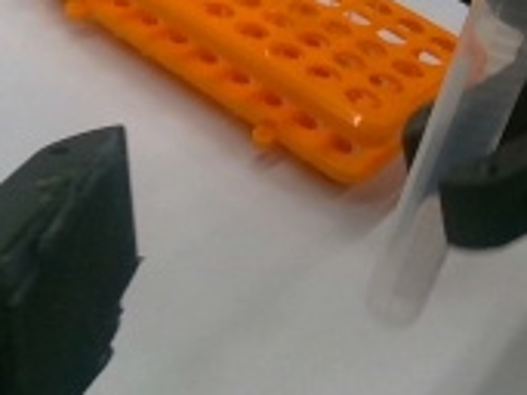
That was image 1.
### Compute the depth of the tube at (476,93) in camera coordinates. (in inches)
5.2 inches

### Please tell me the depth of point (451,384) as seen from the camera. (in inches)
10.3 inches

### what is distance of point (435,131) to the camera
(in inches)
5.6 inches

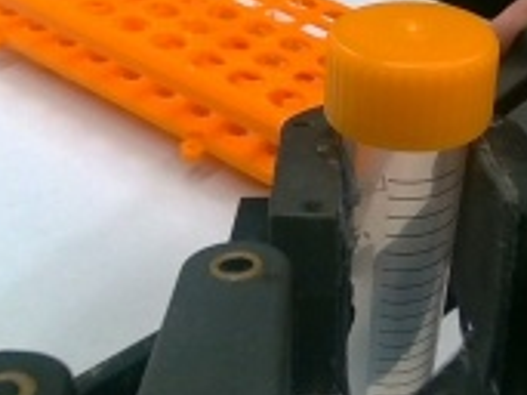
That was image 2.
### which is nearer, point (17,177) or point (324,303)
Point (324,303)

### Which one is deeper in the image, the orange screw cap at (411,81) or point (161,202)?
Point (161,202)

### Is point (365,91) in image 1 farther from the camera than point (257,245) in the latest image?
Yes

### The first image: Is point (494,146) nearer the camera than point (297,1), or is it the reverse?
Point (494,146)

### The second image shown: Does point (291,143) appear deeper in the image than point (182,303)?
Yes

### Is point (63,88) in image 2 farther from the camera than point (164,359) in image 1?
Yes

